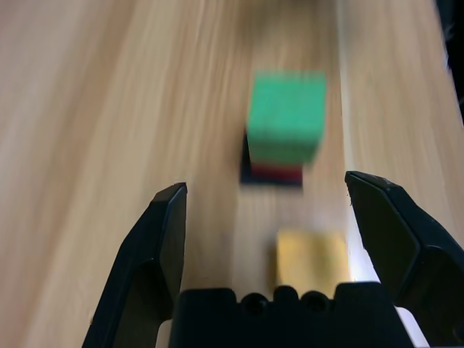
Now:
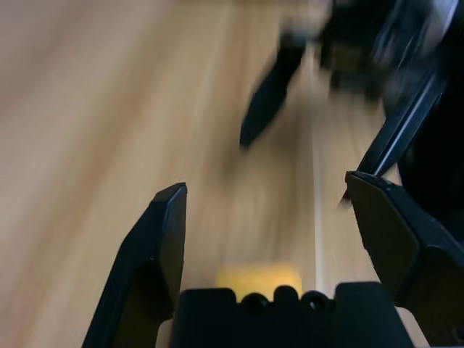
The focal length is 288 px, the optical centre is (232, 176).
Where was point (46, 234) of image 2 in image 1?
[83, 106]
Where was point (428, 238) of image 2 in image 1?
on the gripper
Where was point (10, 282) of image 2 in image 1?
[60, 147]
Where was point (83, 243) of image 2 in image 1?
[118, 111]
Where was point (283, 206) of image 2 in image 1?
[313, 61]
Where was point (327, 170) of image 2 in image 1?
[360, 22]
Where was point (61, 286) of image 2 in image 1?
[105, 146]
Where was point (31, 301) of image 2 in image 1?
[81, 160]
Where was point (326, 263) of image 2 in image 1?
[361, 107]
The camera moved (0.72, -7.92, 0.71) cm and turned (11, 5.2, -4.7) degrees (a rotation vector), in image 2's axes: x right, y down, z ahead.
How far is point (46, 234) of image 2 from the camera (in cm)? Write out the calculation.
Same point in image 1: (83, 106)
Lens distortion: small
Without the rotation = (83, 106) rotated by (-11, -5.2, 4.7) degrees = (58, 147)
Parallax in y = 147 - 234 = -87 px
Pixels from centre = 147 - 176 = -29 px
Depth = (focal length * move down - pixels from centre * move ahead) / parallax = (288 * (-7.92) - (-29) * 0.71) / (-87) = (-2280.96 - (-20.59)) / (-87) = -2260.37 / (-87) = 26.0 cm
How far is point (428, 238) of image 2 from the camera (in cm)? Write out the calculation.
Same point in image 1: it moves with the camera, so can't triangulate
Depth ~ 7.2 cm
